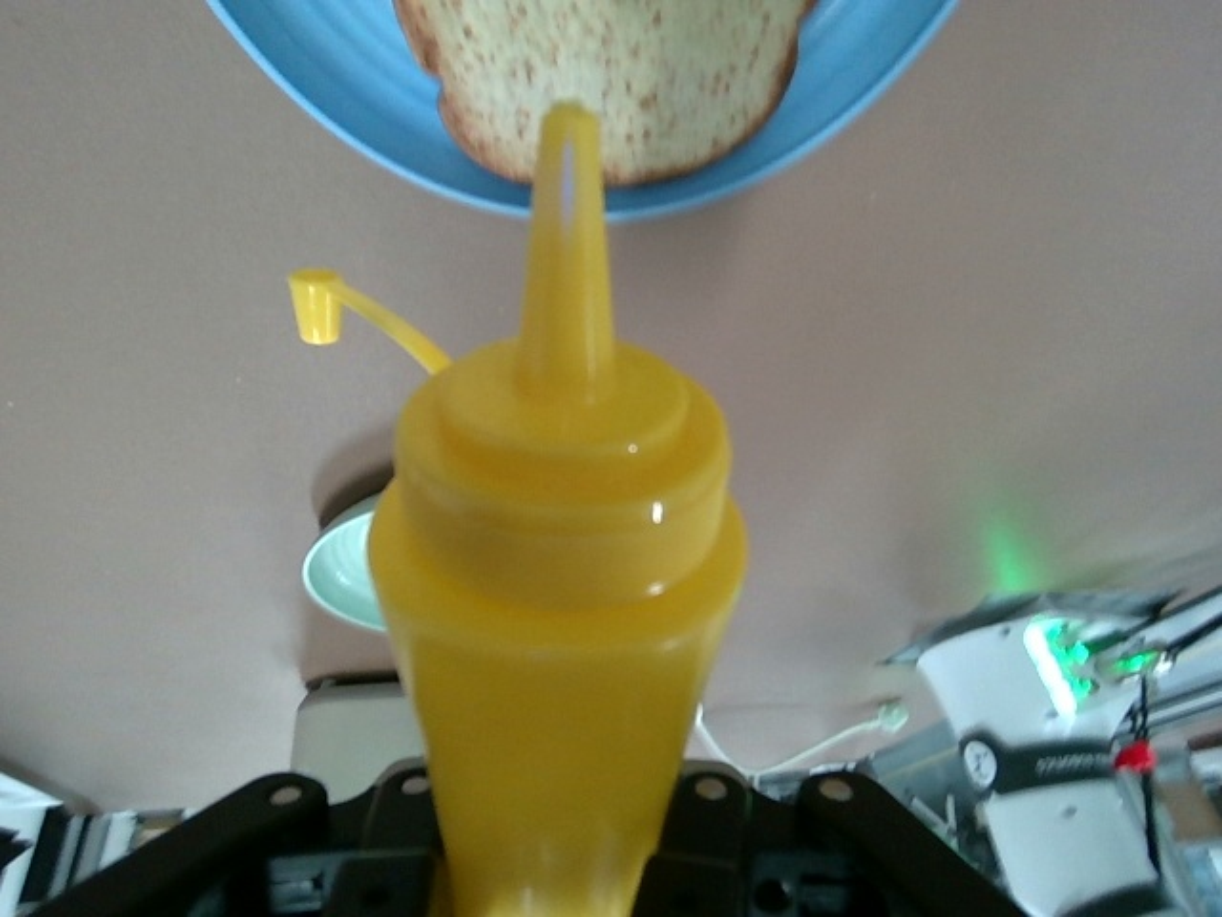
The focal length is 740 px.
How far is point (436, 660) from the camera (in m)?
0.080
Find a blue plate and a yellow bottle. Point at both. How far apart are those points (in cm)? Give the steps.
Blue plate: pixel (337, 56), depth ~ 20.2 cm
Yellow bottle: pixel (558, 543), depth ~ 6.9 cm
Gap across the image ~ 13.9 cm
Depth gap = 20.2 - 6.9 = 13.3 cm
Distance = sqrt(gap across the image**2 + depth gap**2) = sqrt(13.9**2 + 13.3**2) = 19.2 cm
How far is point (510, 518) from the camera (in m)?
0.068
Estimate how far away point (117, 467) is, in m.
0.365
